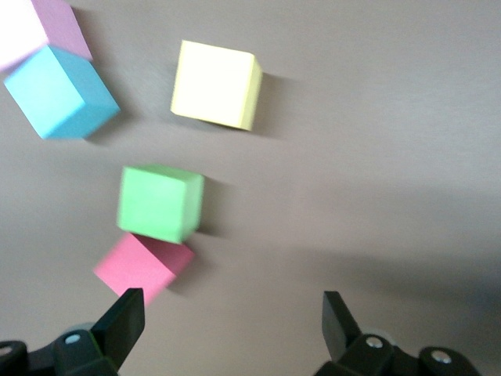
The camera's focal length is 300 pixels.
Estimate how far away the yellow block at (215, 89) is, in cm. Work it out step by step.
True size ≈ 6.1 cm
Edges: (209, 122), (224, 48)
Apparent size = √((224 − 209)² + (122 − 48)²) = 76 px
Depth = focal length × true size ÷ apparent size = 300 × 6.1 ÷ 76 = 24.1 cm
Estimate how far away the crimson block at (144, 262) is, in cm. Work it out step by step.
True size ≈ 6.3 cm
Edges: (120, 241), (168, 284)
Apparent size = √((168 − 120)² + (284 − 241)²) = 64 px
Depth = focal length × true size ÷ apparent size = 300 × 6.3 ÷ 64 = 29.5 cm
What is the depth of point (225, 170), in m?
0.327
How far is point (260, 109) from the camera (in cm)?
31.1
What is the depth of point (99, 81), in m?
0.323
